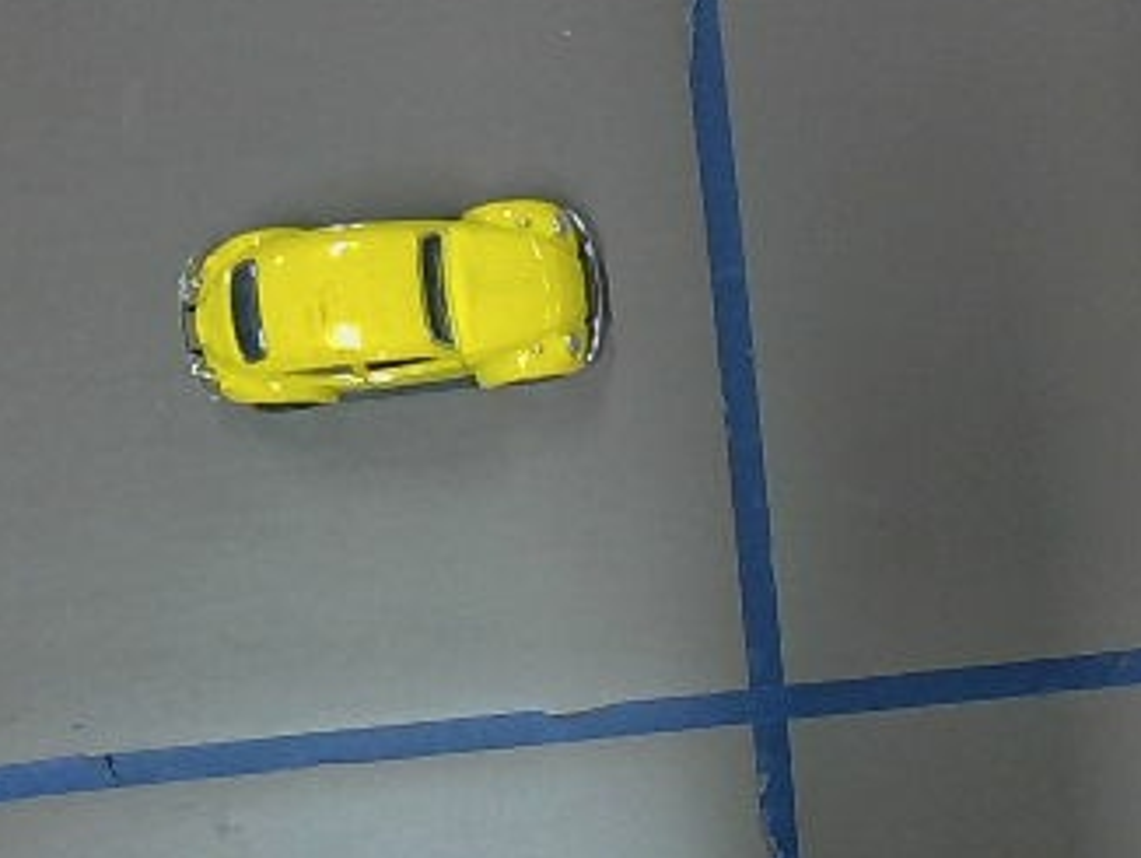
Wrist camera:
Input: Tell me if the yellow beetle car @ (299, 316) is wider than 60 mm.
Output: No.
